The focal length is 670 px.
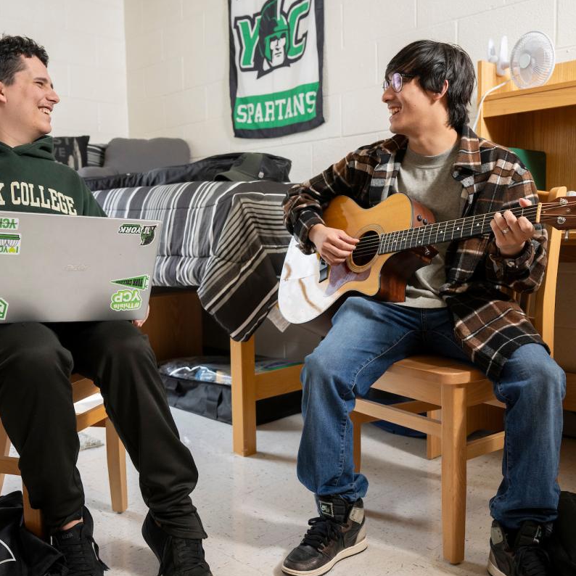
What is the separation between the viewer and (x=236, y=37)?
127 inches

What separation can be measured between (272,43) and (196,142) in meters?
0.74

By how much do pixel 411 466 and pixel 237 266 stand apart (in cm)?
77

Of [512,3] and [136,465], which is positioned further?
[512,3]

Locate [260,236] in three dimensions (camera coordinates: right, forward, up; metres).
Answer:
(-0.08, 2.00, 0.16)

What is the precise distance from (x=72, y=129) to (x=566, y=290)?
2.82m

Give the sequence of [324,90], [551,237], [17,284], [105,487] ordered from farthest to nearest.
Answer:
[324,90] > [105,487] > [551,237] > [17,284]

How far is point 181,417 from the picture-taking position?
2440 mm

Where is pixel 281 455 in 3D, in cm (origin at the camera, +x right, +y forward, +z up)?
(-2, 201, -51)

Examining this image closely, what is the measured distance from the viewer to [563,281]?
2138 millimetres

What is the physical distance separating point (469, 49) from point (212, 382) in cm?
148

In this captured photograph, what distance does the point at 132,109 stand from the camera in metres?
3.96

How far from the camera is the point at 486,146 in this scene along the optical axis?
1.43 metres

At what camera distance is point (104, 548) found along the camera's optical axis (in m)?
1.43

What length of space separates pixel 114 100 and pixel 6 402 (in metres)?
3.07

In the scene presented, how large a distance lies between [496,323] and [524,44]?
3.07 ft

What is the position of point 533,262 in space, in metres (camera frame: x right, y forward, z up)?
(0.50, 1.33, 0.05)

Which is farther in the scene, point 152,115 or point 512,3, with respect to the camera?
point 152,115

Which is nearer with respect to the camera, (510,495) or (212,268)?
(510,495)

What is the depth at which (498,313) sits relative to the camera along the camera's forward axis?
136 cm

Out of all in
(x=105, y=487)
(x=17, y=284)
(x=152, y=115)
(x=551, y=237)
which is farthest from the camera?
(x=152, y=115)

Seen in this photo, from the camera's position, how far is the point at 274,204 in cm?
204

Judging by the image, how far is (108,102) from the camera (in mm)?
3907
